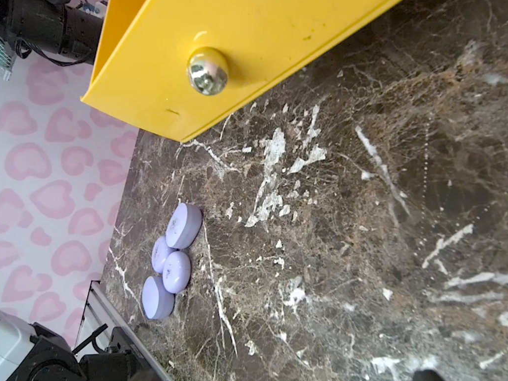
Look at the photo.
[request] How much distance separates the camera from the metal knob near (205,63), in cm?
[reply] About 17.1 centimetres.
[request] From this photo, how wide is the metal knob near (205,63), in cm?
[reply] About 2.1 centimetres.
